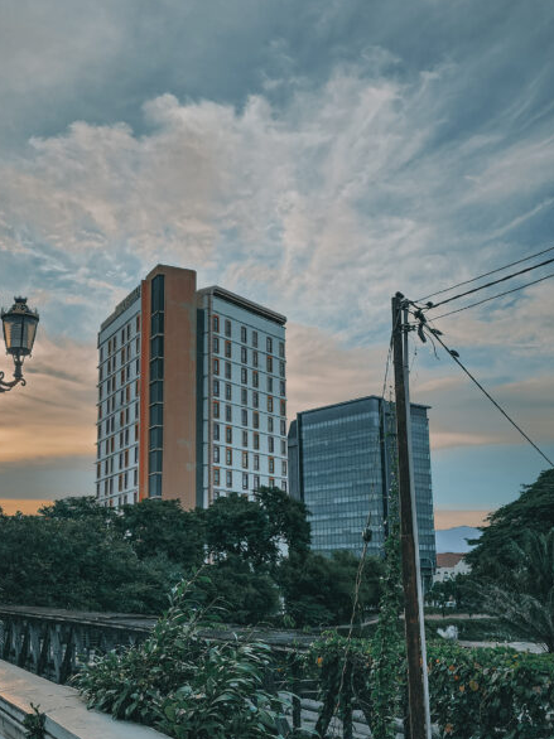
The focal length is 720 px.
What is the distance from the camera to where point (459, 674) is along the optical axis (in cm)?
860

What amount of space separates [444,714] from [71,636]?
6586mm

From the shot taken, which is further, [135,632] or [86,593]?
[86,593]

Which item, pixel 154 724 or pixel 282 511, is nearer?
pixel 154 724

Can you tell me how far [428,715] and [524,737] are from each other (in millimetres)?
1055

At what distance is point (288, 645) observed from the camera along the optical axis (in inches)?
410

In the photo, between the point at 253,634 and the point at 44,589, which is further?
the point at 44,589

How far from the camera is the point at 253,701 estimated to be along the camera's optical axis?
3.60m

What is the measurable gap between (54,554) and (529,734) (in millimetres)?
18384

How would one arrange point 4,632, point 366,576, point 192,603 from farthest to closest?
point 366,576
point 4,632
point 192,603

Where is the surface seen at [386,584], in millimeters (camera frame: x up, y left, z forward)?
(-2815, -1400, 9360)

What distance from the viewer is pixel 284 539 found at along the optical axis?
183ft

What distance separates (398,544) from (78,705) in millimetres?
6546

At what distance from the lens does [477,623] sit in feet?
160

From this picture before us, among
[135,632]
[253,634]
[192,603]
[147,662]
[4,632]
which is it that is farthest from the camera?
[4,632]

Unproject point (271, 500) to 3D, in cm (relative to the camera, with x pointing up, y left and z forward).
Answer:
(-1013, 49, 5471)

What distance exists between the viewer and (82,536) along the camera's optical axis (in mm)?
24750

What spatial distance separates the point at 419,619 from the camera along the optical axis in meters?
8.60

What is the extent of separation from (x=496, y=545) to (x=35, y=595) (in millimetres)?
36359

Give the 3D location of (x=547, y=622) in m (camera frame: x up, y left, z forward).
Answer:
(-9.29, -9.74, 26.71)

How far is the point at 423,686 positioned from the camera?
8353mm

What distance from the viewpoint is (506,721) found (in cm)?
795

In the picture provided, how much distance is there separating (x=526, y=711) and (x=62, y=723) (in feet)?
20.2
